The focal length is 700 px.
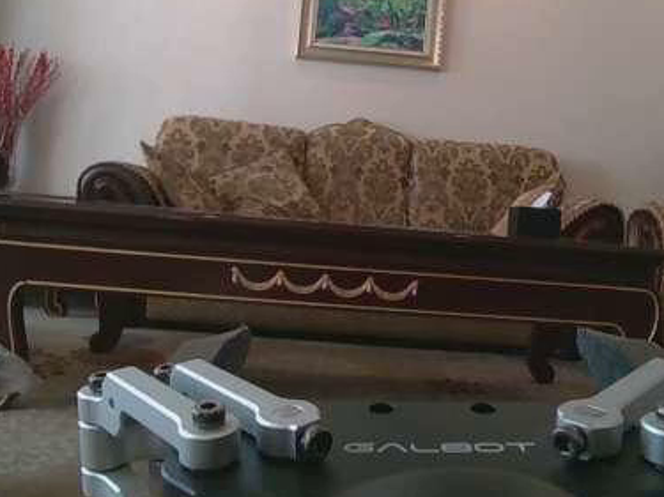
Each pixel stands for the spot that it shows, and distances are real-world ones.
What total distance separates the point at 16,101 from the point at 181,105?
2.738 ft

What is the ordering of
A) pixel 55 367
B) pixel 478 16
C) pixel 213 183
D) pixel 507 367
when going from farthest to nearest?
1. pixel 478 16
2. pixel 213 183
3. pixel 507 367
4. pixel 55 367

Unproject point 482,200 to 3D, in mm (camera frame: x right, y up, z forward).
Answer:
(749, 238, 3406)

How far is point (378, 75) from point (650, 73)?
1.539m

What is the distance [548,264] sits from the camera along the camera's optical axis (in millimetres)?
1689

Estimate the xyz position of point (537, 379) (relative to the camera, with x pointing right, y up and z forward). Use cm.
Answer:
(71.6, -45.6, 241.9)

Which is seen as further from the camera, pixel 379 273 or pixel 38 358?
pixel 38 358

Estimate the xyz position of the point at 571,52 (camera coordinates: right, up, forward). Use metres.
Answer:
(1.335, 1.096, 3.709)

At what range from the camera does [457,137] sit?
3754 millimetres

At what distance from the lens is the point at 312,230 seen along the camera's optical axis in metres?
1.695

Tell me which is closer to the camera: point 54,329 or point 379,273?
point 379,273

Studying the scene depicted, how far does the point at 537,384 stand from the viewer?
7.864ft

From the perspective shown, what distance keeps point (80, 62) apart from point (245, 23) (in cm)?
91.6

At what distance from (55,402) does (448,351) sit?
1.568 m

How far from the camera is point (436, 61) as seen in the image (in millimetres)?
3714

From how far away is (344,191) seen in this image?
3452 millimetres

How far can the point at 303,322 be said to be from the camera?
9.179 ft

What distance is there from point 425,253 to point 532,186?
6.124 feet

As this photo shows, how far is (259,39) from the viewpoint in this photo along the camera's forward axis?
3.751 metres

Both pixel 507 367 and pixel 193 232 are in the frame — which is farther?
pixel 507 367

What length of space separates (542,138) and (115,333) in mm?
2459

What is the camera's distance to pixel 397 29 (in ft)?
12.214

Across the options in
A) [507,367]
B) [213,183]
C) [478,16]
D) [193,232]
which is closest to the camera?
[193,232]
